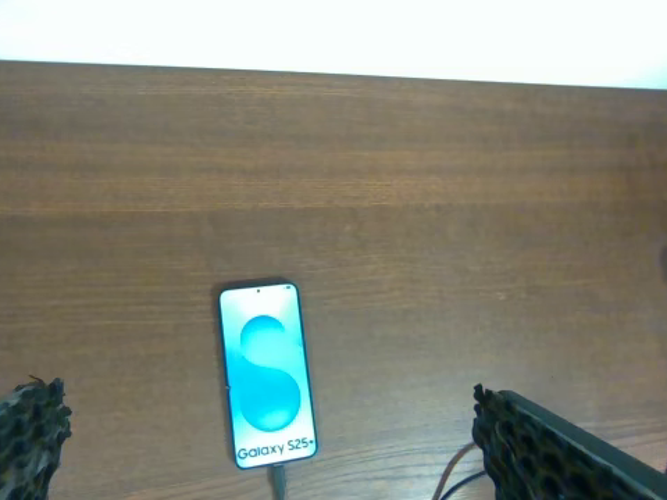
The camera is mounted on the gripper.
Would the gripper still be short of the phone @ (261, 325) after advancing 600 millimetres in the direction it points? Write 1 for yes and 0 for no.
0

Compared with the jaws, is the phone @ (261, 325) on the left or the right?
Left

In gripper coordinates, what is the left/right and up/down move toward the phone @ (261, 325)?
Left: 17 millimetres; down: 171 millimetres

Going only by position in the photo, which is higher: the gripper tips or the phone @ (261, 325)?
The phone @ (261, 325)

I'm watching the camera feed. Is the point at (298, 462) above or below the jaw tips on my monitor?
Below

